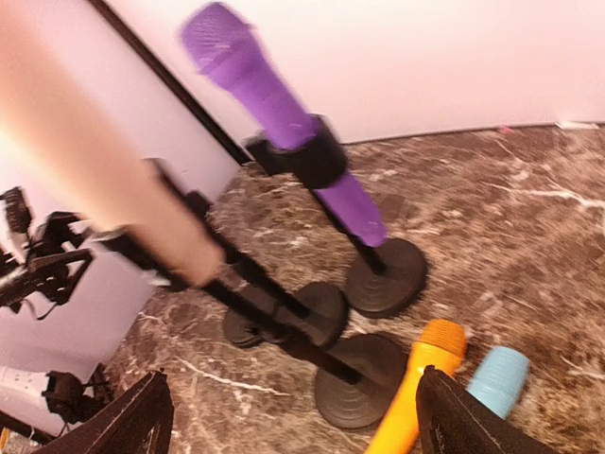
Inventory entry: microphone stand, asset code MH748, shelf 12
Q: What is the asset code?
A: The asset code is MH748.
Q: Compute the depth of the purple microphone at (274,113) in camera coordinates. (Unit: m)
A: 0.204
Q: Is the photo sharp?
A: No, it's blurry, especially up close.
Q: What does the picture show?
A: Colourful toy-like microphones, some on black stands and others lying down, on a brown marbled surface with dark gripper fingers at the bottom edge.
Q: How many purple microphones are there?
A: There is one purple microphone.
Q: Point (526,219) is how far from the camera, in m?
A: 0.311
